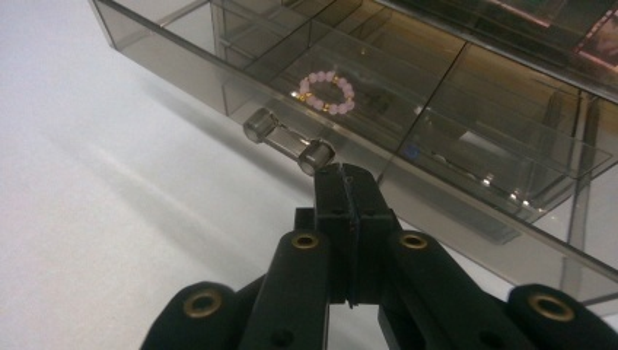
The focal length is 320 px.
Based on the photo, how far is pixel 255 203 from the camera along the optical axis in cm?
19.5

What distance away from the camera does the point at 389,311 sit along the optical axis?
7.3 centimetres

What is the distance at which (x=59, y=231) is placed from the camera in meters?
0.169

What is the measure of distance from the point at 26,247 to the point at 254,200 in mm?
119

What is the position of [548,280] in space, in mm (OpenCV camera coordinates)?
(74, 33, 97)

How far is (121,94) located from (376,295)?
23.8 centimetres

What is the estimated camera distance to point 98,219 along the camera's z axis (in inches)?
6.93

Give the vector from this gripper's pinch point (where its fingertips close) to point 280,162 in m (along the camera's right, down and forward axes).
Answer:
(-0.028, -0.015, 0.103)

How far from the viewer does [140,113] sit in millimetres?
225

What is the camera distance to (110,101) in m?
0.229

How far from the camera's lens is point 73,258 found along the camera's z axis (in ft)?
0.532

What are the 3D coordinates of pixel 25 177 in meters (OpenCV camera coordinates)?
(-0.167, 0.001, 0.185)

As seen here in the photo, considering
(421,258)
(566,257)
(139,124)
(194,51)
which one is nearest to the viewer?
(421,258)

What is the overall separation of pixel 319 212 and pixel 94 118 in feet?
0.688

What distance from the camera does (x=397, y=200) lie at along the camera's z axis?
0.095 meters

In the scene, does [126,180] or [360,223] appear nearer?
[360,223]

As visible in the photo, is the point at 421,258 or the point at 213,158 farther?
the point at 213,158

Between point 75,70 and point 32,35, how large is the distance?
62mm

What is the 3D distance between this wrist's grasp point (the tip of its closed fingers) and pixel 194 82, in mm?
79

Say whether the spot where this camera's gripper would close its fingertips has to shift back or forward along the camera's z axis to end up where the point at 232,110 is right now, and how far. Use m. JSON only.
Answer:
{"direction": "forward", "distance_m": 0.024}

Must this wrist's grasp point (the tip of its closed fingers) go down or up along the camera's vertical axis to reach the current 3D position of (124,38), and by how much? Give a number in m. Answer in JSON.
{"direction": "up", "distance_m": 0.070}

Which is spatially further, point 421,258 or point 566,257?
point 566,257

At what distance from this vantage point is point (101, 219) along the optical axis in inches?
6.93

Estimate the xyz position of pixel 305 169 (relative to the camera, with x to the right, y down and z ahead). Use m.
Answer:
(-0.001, -0.002, 0.106)

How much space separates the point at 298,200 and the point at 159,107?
0.414 feet

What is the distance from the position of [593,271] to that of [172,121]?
23.2cm

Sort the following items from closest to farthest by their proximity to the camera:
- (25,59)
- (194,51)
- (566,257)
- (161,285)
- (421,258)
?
(421,258) < (566,257) < (194,51) < (161,285) < (25,59)
